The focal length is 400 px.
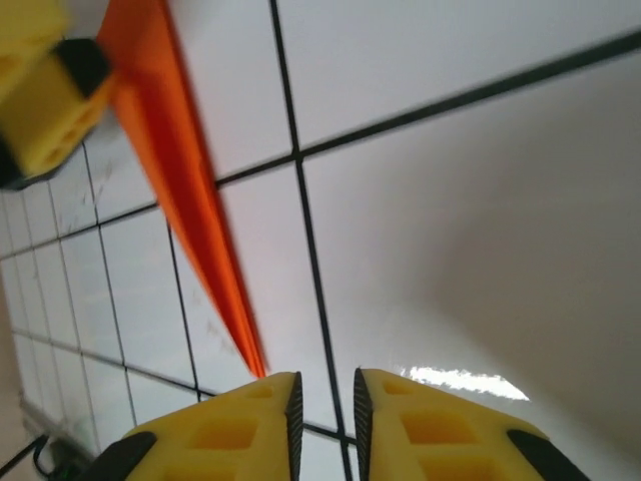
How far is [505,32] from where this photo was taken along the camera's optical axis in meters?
0.088

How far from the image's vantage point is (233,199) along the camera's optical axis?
163 millimetres

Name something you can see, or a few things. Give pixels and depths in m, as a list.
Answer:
- plane (190, 211): 0.184 m

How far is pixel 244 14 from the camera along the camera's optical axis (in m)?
0.143

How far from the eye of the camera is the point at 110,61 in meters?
0.173

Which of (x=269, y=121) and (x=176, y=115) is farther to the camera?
(x=176, y=115)

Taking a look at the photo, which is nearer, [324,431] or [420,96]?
[420,96]

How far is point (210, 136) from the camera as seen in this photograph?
0.168m

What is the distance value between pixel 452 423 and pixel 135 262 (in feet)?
0.715

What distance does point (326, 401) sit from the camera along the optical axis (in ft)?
0.470

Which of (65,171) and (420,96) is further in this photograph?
(65,171)

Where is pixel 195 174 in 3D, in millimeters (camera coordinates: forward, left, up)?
(176, 55, 31)

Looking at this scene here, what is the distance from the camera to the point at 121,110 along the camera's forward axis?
0.703 ft

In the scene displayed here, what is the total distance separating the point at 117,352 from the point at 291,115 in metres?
0.234

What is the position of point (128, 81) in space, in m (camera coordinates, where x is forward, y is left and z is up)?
(0.200, 0.098, 0.083)

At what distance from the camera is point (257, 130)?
0.147m

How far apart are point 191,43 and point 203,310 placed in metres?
0.120

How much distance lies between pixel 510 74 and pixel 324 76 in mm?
56
